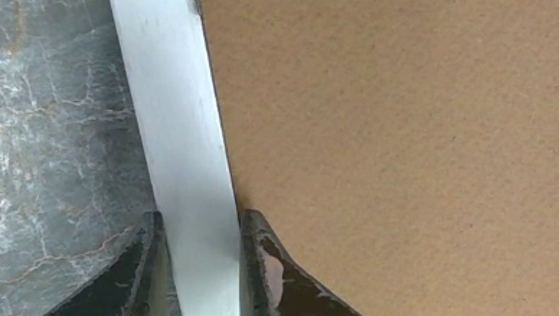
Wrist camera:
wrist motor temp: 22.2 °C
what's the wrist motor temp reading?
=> The wrist motor is at 22.2 °C.
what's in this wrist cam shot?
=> A dark gripper's jaws are at a pale, flat strip that runs between a grey, veined surface on the left and a speckled brown surface on the right.
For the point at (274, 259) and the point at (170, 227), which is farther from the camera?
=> point at (170, 227)
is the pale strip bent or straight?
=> It looks straight.
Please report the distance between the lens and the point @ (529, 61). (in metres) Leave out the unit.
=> 0.162
